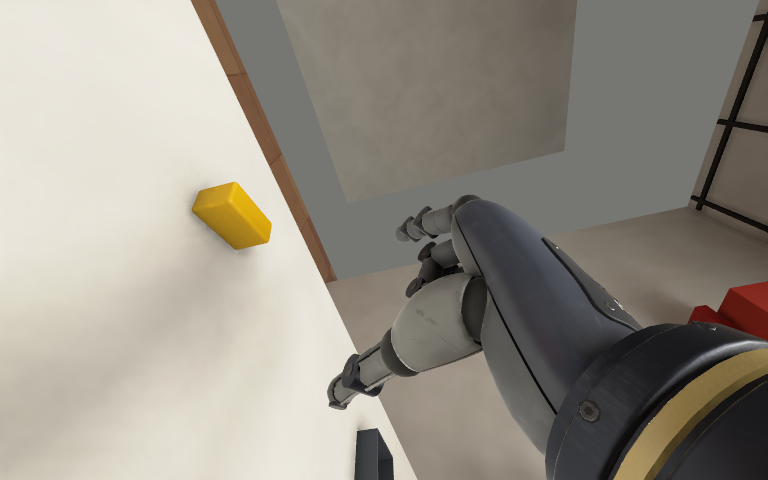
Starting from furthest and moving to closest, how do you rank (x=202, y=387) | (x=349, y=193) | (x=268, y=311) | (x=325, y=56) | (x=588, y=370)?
(x=349, y=193) → (x=325, y=56) → (x=268, y=311) → (x=202, y=387) → (x=588, y=370)

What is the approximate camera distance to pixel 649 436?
47mm

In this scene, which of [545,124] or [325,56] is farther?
[545,124]

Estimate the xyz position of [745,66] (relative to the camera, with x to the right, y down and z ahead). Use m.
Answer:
(2.311, -1.109, 1.820)

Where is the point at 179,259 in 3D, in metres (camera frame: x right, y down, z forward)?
(-0.141, 0.013, 0.196)

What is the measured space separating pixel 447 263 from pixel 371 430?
40.8cm

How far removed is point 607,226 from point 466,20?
2758 millimetres

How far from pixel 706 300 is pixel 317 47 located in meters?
4.18

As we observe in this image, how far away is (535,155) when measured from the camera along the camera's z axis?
4.16 m

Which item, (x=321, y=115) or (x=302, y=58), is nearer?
(x=302, y=58)

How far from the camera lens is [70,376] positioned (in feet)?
0.41

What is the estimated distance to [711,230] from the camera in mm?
2124

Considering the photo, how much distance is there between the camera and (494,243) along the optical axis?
0.10 meters

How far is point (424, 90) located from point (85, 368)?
4128 mm

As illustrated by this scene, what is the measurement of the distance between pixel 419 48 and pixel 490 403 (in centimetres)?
372.7

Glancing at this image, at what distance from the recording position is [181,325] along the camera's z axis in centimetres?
18.6

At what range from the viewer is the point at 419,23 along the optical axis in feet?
10.88

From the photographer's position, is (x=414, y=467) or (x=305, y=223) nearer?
(x=414, y=467)

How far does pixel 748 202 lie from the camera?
196.7 centimetres

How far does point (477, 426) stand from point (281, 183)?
81.11 inches

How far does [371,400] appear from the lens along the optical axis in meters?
0.58

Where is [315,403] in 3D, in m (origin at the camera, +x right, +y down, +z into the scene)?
(-0.083, 0.197, 0.343)

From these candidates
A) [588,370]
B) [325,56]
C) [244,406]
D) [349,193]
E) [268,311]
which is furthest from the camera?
[349,193]
